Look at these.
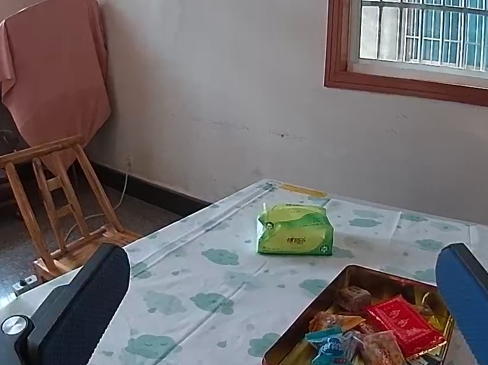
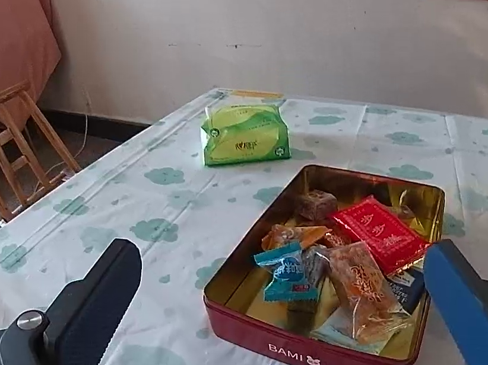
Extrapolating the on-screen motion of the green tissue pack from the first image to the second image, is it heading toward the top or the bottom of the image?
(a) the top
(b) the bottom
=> (a)
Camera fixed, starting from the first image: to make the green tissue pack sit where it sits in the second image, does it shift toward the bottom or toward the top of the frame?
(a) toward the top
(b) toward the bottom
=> (a)
